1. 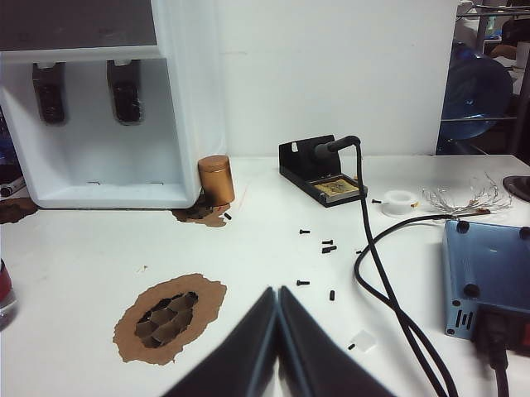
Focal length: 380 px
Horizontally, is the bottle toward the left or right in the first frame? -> left
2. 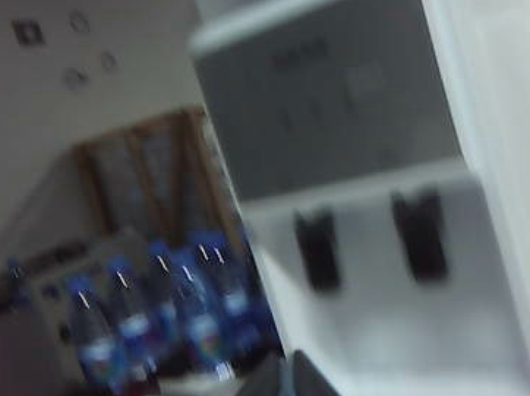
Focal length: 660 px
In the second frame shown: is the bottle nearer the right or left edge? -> left
